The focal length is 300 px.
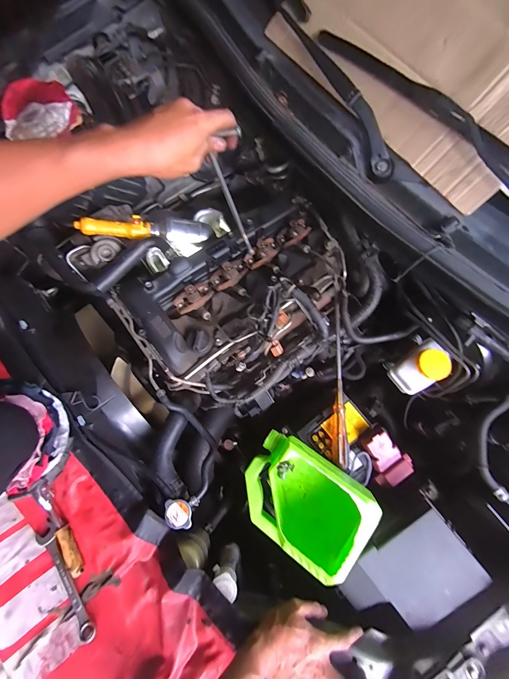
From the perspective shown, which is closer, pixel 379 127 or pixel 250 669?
pixel 250 669

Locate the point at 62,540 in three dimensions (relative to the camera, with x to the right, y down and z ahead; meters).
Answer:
(-0.338, 0.355, 0.525)

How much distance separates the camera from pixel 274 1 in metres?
0.63

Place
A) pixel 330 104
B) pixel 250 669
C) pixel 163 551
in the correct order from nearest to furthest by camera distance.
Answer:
pixel 250 669 < pixel 163 551 < pixel 330 104

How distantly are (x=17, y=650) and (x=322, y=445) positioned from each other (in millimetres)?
618

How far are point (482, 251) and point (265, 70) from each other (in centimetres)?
56.3

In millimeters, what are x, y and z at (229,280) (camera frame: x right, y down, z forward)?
(-57, -131, 662)

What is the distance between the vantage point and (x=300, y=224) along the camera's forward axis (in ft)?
2.30

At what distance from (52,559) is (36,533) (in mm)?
57

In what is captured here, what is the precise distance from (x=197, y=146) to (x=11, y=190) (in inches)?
7.88

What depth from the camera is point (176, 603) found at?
1.581ft

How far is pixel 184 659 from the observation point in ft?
1.54

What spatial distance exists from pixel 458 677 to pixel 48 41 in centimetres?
150.5

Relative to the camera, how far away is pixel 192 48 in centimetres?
83.1

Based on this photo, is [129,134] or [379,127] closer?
[129,134]

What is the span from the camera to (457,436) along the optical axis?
62.8 cm

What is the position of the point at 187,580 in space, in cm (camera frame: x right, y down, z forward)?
(-10.8, 39.1, 48.3)

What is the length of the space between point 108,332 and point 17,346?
21.0cm

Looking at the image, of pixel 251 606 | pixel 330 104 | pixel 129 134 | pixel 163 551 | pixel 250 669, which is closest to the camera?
pixel 129 134

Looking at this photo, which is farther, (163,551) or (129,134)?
(163,551)

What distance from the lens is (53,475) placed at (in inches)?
21.39

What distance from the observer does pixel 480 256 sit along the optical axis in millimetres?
484

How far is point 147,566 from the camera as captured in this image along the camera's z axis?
20.59 inches
